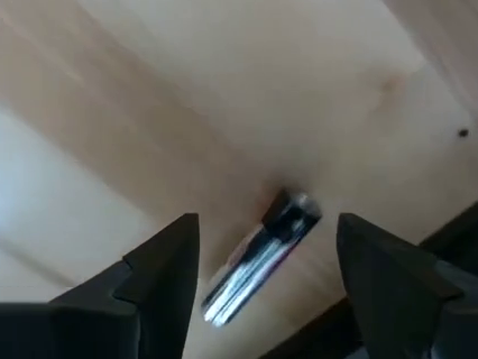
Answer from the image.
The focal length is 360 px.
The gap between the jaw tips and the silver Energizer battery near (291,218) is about 0.008 m.
